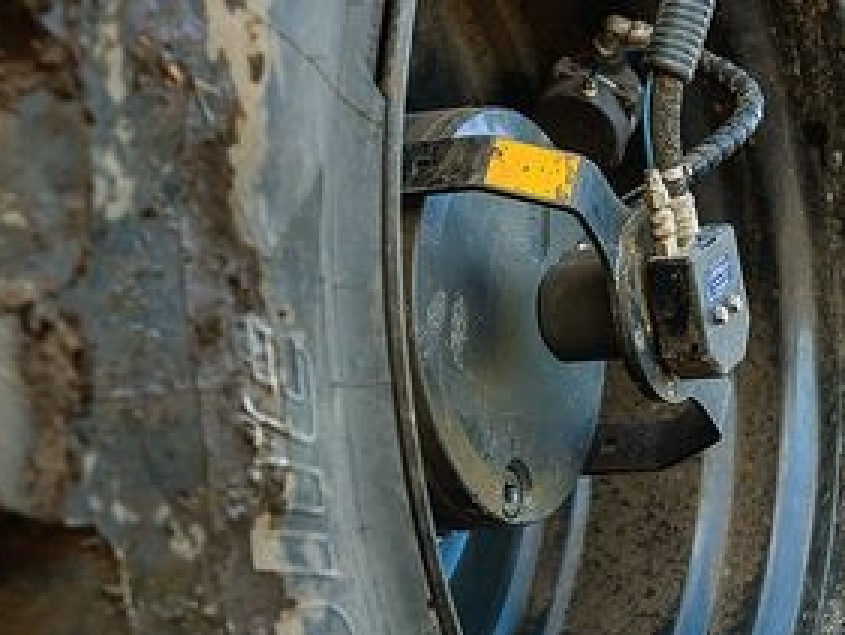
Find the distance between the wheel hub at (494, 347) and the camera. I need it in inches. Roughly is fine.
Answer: 119 in
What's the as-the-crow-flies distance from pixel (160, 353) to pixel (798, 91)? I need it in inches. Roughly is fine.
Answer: 38 in
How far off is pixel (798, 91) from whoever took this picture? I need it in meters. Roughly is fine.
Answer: 3.29 m
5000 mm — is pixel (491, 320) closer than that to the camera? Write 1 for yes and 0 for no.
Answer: 1
